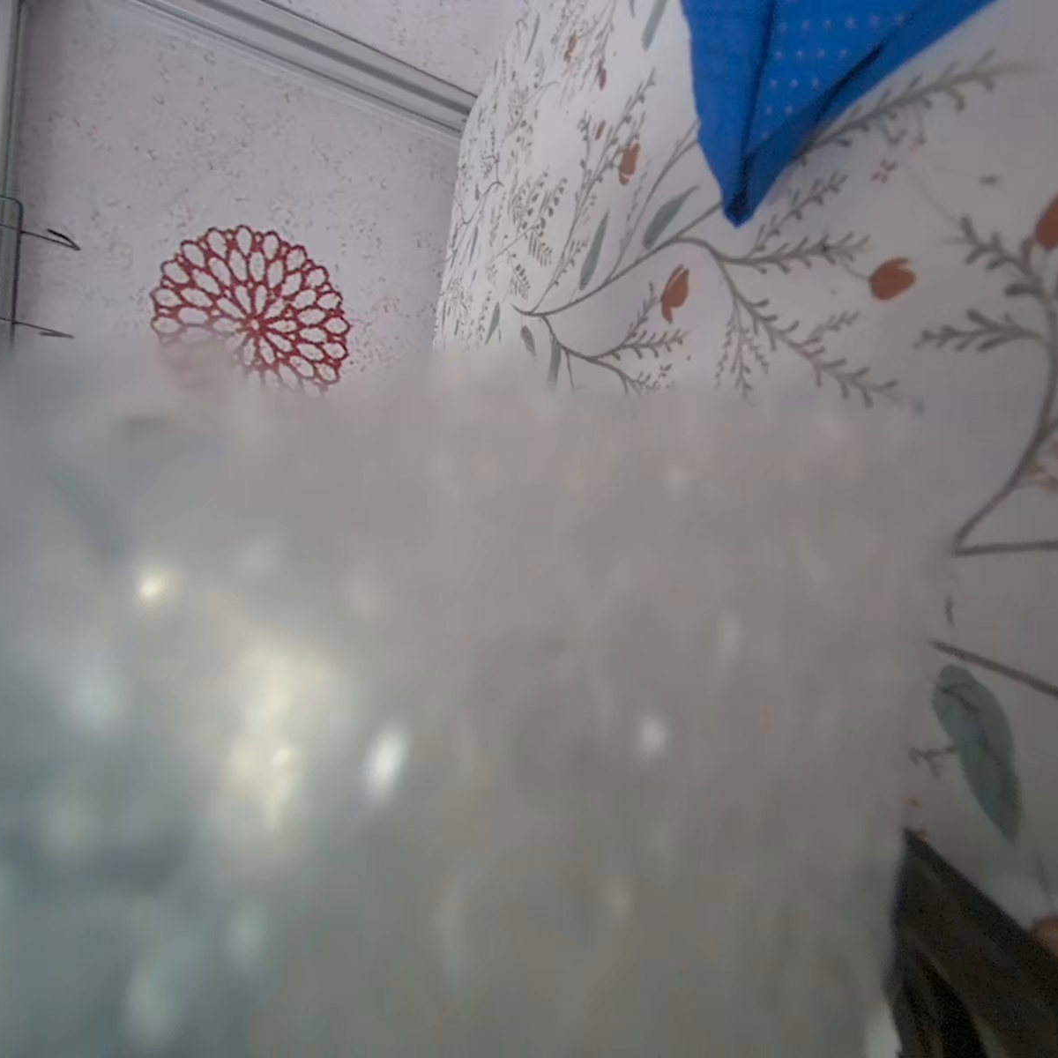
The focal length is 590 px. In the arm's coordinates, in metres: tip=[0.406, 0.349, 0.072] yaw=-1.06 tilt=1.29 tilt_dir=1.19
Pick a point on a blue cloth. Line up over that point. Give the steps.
Blue cloth: at (786, 56)
Spot straight below the gripper: (818, 845)
Gap right in the image ~ 0.044 m (measured parallel to the ground, though from here the point appears left of the landing spot)
Gap up in the image ~ 0.137 m
Image right, in the arm's axes = (cos(yaw), sin(yaw)) = (cos(-1.06), sin(-1.06)) = (0.489, -0.872)
Image up, in the arm's axes = (-sin(yaw), cos(yaw)) = (0.872, 0.489)
Move = gap right * image right + gap up * image up = 0.044 * (0.489, -0.872) + 0.137 * (0.872, 0.489) = (0.141, 0.029) m
Goal = tip + move = (0.406, 0.349) + (0.141, 0.029) = (0.547, 0.378) m
Length of the move = sqrt(0.141**2 + 0.029**2) = 0.144 m
Already lined up (within 0.02 m)? 0.144 >= 0.02, so no
